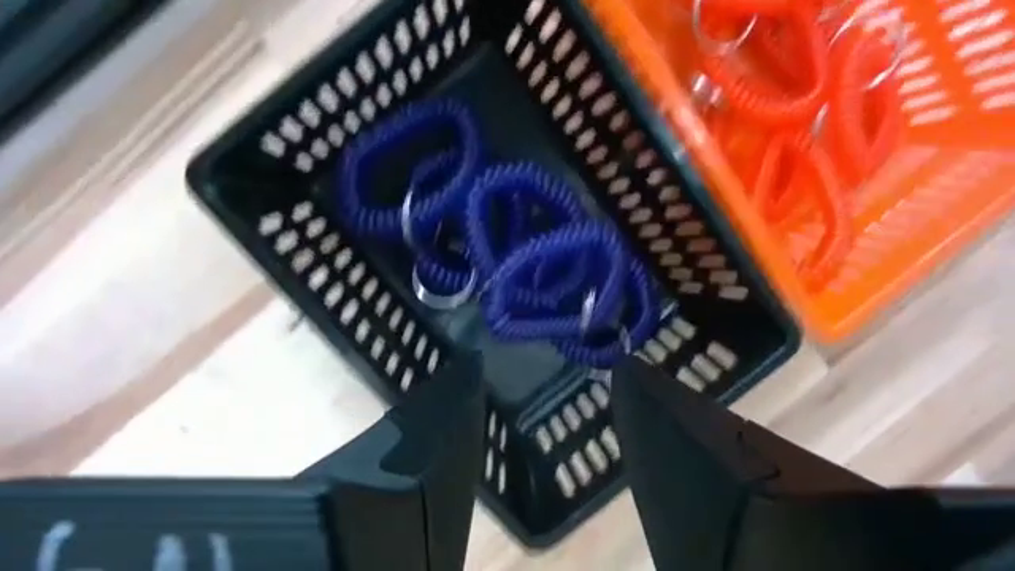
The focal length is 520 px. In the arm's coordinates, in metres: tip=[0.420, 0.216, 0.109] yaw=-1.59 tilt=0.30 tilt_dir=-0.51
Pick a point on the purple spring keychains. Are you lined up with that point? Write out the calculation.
Purple spring keychains: at (547, 272)
Going straight down, the gripper lands at: (514, 331)
Error right in the picture ≈ 0.012 m
Error up in the picture ≈ 0.020 m
Picture right, in the arm's axes = (cos(yaw), sin(yaw)) = (cos(-1.59), sin(-1.59)) = (-0.019, -1.000)
Picture up, in the arm's axes = (-sin(yaw), cos(yaw)) = (1.000, -0.019)
Move = error right · picture right + error up · picture up = 0.012 · (-0.019, -1.000) + 0.020 · (1.000, -0.019) = (0.020, -0.012) m
New position = tip + move = (0.420, 0.216) + (0.020, -0.012) = (0.440, 0.204) m
Length of the move = √(0.020² + (-0.012)²) = 0.023 m
Lined up (within 0.02 m)? 0.023 ≥ 0.02, so no
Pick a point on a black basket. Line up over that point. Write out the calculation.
Black basket: at (341, 343)
Going straight down, the gripper lands at: (514, 331)
Error right in the picture ≈ -0.052 m
Error up in the picture ≈ 0.002 m
Picture right, in the arm's axes = (cos(yaw), sin(yaw)) = (cos(-1.59), sin(-1.59)) = (-0.019, -1.000)
Picture up, in the arm's axes = (-sin(yaw), cos(yaw)) = (1.000, -0.019)
Move = error right · picture right + error up · picture up = -0.052 · (-0.019, -1.000) + 0.002 · (1.000, -0.019) = (0.003, 0.052) m
New position = tip + move = (0.420, 0.216) + (0.003, 0.052) = (0.423, 0.268) m
Length of the move = √(0.003² + 0.052²) = 0.052 m
Already lined up (within 0.02 m)? 0.052 ≥ 0.02, so no
